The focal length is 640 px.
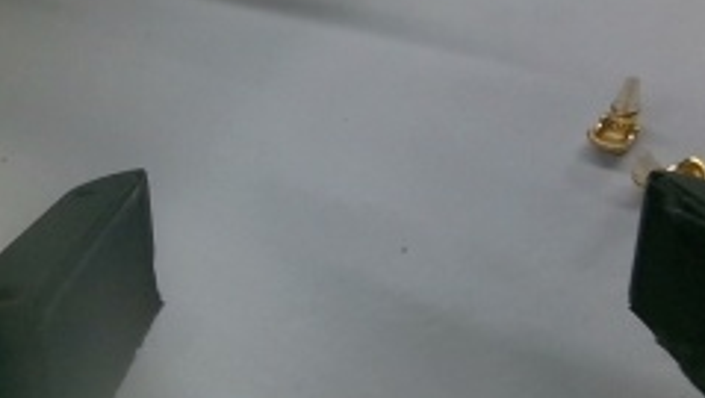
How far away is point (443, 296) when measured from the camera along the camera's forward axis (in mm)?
144

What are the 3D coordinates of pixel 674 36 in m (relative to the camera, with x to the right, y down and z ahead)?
(0.086, -0.043, 0.170)

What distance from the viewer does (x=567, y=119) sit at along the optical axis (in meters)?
0.163

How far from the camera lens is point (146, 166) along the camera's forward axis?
0.186m

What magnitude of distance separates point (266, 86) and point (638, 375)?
0.125 meters

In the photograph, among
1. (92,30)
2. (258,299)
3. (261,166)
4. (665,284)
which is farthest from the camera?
(92,30)

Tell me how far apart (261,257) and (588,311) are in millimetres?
76

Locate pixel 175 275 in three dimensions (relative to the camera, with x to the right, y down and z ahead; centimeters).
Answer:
(-4.5, 1.9, 16.3)

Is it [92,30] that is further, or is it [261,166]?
[92,30]

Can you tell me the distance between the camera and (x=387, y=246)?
6.07 inches

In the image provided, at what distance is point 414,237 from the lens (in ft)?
0.505

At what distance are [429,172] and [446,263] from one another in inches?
1.04

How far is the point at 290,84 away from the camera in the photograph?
19.1 cm

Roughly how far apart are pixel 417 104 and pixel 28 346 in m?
0.130

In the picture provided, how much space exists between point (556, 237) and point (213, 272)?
3.24 inches

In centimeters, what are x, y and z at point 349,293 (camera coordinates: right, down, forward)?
(-0.1, 2.2, 15.0)

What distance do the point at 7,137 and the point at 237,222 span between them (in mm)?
96

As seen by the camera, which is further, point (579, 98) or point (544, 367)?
point (579, 98)

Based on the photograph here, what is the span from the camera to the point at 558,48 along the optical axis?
17.6 cm

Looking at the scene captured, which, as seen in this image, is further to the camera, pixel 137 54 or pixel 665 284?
pixel 137 54

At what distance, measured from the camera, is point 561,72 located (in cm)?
17.2

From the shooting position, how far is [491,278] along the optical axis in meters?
0.144

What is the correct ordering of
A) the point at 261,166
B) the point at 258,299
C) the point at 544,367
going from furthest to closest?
the point at 261,166
the point at 258,299
the point at 544,367
